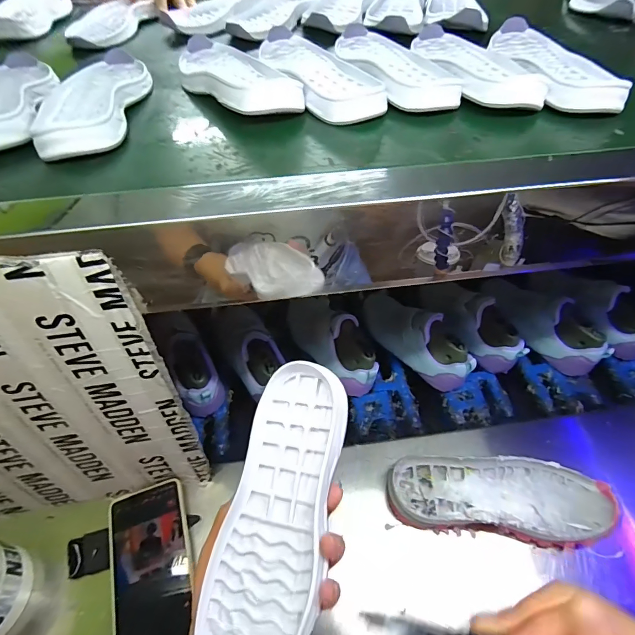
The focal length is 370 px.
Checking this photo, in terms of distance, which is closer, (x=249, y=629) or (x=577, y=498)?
(x=249, y=629)

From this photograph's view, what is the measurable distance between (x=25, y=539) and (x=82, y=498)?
7.9 cm

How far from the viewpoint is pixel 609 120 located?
33.8 centimetres

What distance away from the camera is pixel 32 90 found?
37.3cm

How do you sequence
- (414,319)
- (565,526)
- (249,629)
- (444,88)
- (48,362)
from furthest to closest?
(414,319), (565,526), (444,88), (48,362), (249,629)

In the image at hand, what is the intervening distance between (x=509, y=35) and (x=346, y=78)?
0.245 metres

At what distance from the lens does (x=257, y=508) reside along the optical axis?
0.281m

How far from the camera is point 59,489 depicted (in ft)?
1.441

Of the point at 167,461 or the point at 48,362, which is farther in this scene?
the point at 167,461

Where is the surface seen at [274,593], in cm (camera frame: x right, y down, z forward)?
(-2.9, 18.8, 25.7)

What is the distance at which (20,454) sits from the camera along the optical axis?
383mm

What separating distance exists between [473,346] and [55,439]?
54.6 cm

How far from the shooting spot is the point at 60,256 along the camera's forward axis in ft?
0.818

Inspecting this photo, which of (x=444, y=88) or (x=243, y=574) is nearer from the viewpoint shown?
(x=243, y=574)

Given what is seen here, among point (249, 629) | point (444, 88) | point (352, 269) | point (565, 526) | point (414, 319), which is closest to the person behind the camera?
point (249, 629)

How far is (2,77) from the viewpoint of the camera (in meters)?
0.433

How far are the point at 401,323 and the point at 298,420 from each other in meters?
0.329

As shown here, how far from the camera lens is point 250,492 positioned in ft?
0.933

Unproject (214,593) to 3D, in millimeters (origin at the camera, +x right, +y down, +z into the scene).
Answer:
(-73, 197, 271)

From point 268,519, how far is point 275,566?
0.097ft

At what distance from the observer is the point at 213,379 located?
53.7 cm

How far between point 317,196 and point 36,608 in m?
0.523

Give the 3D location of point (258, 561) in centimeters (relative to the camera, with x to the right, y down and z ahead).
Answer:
(-4.1, 17.3, 26.7)
